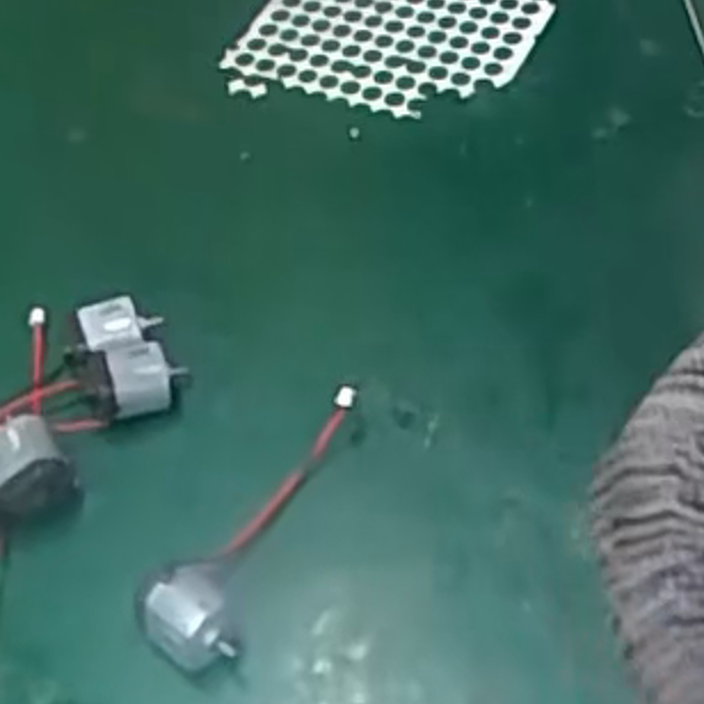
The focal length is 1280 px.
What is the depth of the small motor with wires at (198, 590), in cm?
33.9
